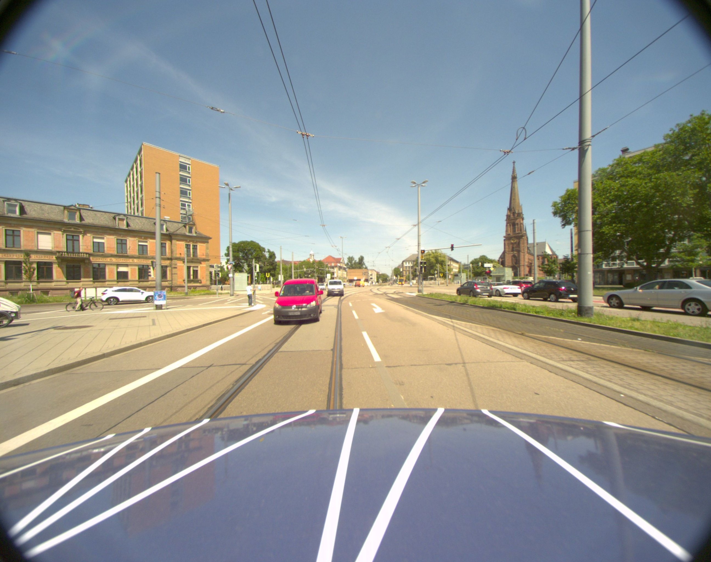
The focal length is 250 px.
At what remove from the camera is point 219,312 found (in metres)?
14.8

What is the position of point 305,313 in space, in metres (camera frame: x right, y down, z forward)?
(-1.92, 1.11, 9.24)

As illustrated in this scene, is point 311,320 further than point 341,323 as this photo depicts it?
No

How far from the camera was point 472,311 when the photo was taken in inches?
503

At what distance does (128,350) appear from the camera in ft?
21.2

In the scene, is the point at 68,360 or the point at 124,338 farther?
the point at 124,338

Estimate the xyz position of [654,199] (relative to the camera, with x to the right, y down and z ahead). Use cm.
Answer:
(3436, -967, 2879)

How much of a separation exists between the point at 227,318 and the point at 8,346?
20.5ft

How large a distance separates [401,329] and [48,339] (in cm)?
1098

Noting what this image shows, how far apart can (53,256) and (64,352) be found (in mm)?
46562

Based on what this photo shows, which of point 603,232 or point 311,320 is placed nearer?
point 311,320

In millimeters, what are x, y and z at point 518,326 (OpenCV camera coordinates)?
(5612, 1467, 8660)

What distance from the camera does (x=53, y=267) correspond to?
3567 centimetres

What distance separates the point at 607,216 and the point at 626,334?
4207 cm

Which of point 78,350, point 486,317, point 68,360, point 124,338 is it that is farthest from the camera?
point 486,317

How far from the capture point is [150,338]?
7.75 metres

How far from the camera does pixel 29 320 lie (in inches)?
470

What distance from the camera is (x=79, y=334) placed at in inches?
328

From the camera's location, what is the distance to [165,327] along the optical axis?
962cm

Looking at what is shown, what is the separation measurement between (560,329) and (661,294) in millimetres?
7545

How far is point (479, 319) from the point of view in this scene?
10.3 m

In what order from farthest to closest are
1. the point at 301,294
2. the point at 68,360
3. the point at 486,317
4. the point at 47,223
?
the point at 47,223 > the point at 301,294 > the point at 486,317 > the point at 68,360

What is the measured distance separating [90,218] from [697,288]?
6337cm
